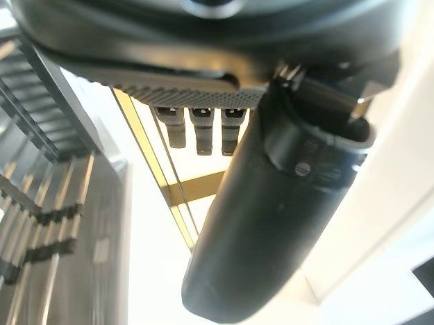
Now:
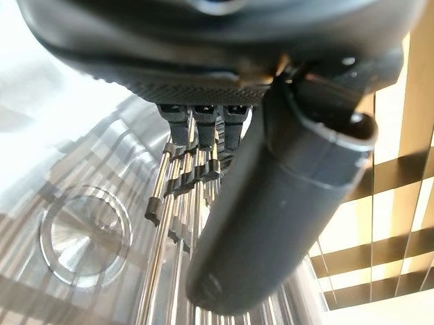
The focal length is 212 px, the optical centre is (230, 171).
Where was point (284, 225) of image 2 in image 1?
on the gripper
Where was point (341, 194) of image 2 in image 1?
on the gripper
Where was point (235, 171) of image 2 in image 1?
moved
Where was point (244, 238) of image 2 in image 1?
on the gripper
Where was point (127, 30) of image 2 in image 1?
on the gripper
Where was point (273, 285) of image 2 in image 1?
on the gripper
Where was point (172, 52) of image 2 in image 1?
on the gripper
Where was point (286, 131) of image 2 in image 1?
on the gripper
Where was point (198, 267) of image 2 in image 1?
on the gripper
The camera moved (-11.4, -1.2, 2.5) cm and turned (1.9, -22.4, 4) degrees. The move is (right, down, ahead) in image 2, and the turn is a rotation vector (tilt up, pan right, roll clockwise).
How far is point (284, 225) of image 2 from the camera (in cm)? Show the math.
Match in image 1: it moves with the camera, so can't triangulate
Estimated depth ≈ 5.9 cm
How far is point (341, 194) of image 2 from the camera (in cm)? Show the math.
Match in image 1: it moves with the camera, so can't triangulate
Estimated depth ≈ 5.7 cm
